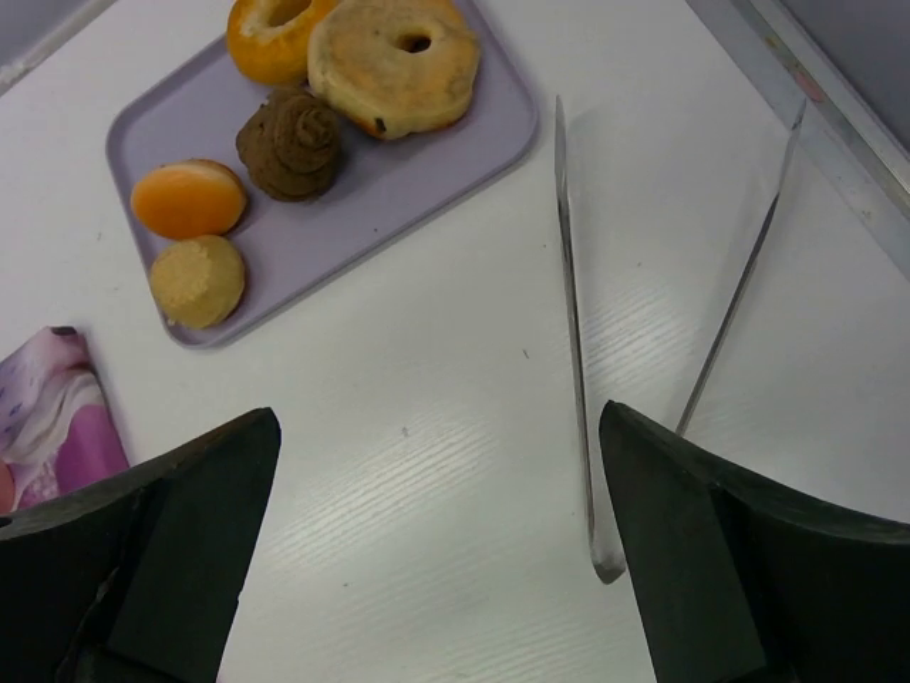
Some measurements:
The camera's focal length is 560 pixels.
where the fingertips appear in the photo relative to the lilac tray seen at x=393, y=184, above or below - below
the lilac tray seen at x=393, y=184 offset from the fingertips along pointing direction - 25cm
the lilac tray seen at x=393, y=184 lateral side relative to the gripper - left
